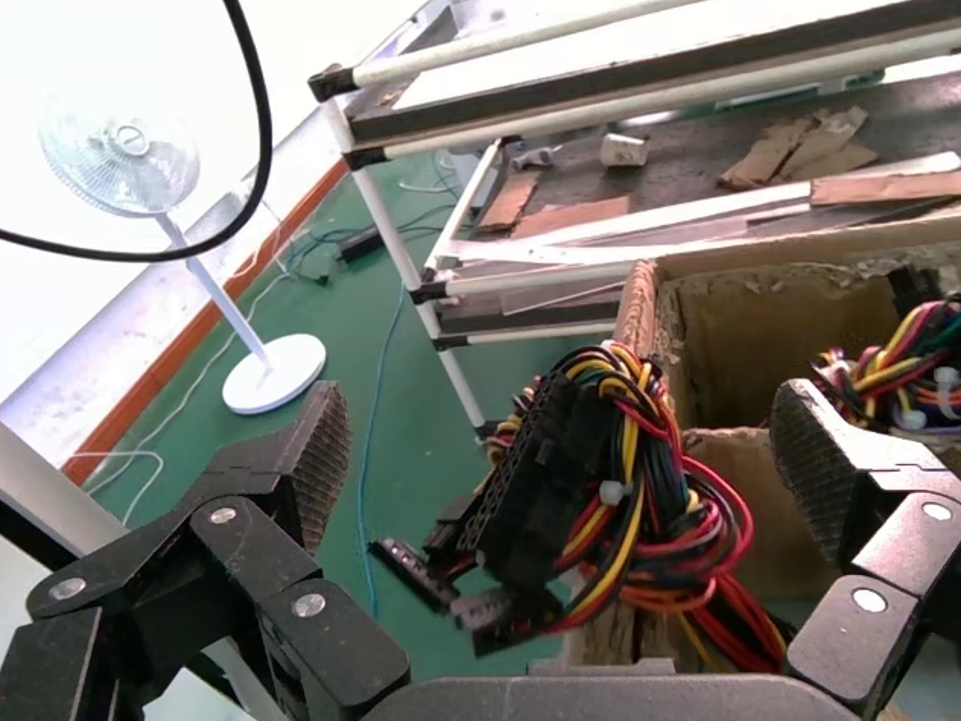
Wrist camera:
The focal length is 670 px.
Query: If the black connector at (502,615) gets picked up only if it is not farther from the camera than the fan, does the black connector get picked up?
Result: yes
Query: The brown divided cardboard box at (735,309) would fall on which page of a book spread, right or left, if the image is printed mirrored?
Result: left
Query: If a tool sweeps the fan rightward in the camera image, does the fan get closer to the black connector?
Result: yes
Query: In the camera image, which one lacks the other on its left side: the fan or the black connector?
Result: the fan
Query: Suppose scene points in front of the lens get negative z values. Which object's z is the minimum of the two, the black connector or the fan?
Result: the fan
Query: If you scatter-plot the objects' pixel coordinates on matplotlib's default y-up axes without inverting them, which of the black connector or the fan is plotted higher?
Result: the black connector
